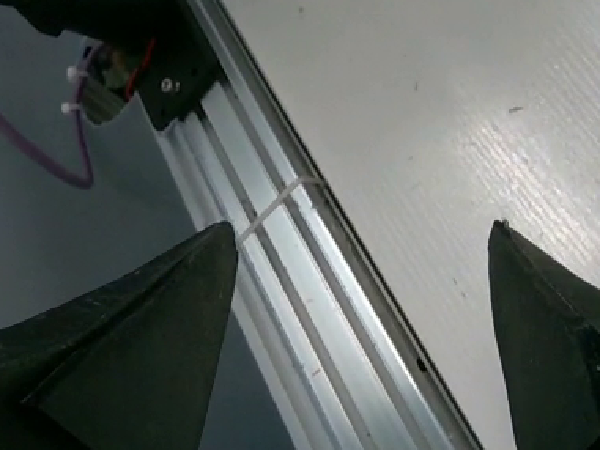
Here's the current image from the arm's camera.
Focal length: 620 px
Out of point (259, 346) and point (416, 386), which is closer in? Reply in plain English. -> It looks like point (416, 386) is nearer.
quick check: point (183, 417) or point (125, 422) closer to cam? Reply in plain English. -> Point (125, 422) is closest.
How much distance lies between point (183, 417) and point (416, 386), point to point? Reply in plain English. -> About 21.0 cm apart.
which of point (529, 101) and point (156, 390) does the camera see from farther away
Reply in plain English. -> Point (529, 101) is further away.
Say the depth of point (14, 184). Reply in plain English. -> About 60.4 cm.
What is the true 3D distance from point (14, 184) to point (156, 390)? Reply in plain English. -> That's roughly 55.4 cm.
